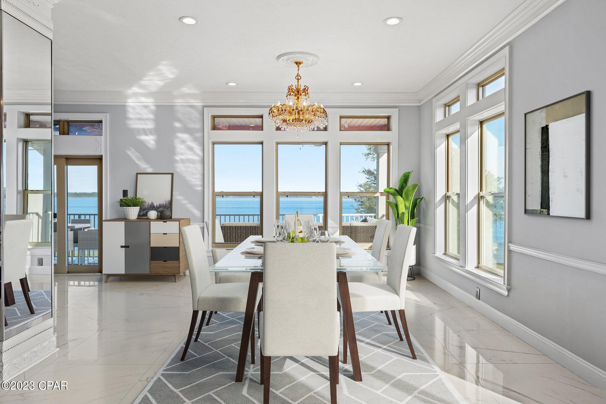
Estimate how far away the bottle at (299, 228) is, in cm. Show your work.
Edges: (298, 210), (298, 242)
Actual size ≈ 30.2 cm
Size in the image = 242 - 210 = 32 px
Focal length ≈ 400 px
Depth = focal length · actual size / size in the image = 400 · 30.2 / 32 = 377.5 cm
